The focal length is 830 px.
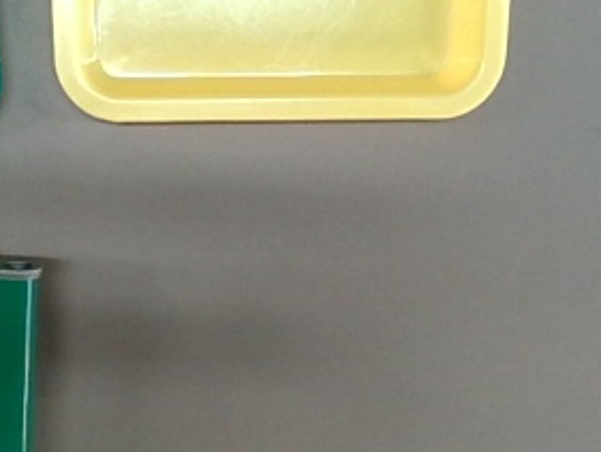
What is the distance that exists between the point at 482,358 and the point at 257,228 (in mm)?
178

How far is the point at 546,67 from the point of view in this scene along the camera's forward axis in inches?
21.29

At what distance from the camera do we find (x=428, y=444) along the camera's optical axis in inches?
22.82

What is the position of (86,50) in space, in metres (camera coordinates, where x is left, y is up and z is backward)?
(0.127, 0.104, -0.478)

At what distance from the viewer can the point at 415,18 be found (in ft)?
1.71

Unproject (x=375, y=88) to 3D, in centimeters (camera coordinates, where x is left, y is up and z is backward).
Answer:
(-4.4, 8.3, -51.2)

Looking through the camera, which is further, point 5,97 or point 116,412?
point 116,412

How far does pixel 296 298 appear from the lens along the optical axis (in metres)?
0.54

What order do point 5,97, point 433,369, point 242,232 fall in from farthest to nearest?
1. point 433,369
2. point 242,232
3. point 5,97

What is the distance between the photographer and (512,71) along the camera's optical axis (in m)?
0.54

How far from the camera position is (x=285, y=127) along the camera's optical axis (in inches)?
20.41

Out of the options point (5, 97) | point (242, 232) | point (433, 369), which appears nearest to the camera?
point (5, 97)

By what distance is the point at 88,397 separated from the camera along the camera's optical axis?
531mm

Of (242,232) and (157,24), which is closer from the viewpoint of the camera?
(157,24)

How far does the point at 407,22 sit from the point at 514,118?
0.304 ft

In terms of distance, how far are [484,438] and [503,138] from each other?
205 mm

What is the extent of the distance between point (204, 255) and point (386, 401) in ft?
0.52

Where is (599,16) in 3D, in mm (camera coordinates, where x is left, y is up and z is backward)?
(-183, 130, -540)

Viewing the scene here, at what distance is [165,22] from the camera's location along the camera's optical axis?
494 millimetres

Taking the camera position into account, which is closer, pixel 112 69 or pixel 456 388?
pixel 112 69

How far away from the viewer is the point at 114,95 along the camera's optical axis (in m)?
0.48

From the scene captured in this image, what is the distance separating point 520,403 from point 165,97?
0.32 metres

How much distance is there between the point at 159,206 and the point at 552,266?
0.26 metres
